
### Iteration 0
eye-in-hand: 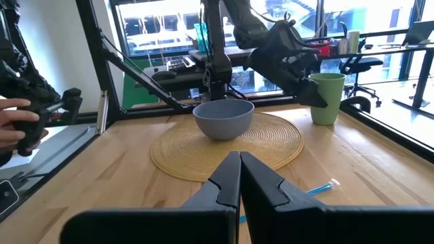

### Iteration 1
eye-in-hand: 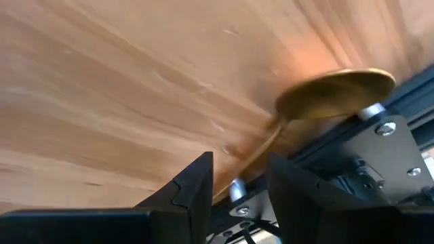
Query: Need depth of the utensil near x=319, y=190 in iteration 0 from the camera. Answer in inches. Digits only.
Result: 13.4
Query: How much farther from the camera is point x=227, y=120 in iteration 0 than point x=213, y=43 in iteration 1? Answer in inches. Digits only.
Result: 14.6
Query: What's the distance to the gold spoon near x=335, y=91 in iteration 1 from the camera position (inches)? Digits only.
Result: 4.6
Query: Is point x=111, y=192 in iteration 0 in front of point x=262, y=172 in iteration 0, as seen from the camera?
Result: Nope
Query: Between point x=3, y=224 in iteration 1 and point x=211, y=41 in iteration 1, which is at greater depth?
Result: point x=211, y=41 in iteration 1
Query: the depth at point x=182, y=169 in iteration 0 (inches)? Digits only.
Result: 16.8
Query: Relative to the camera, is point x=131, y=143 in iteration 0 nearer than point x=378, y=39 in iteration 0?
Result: Yep
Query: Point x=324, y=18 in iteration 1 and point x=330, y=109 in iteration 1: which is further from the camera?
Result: point x=330, y=109 in iteration 1
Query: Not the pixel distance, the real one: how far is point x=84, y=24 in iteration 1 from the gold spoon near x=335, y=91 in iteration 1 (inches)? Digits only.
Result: 4.6
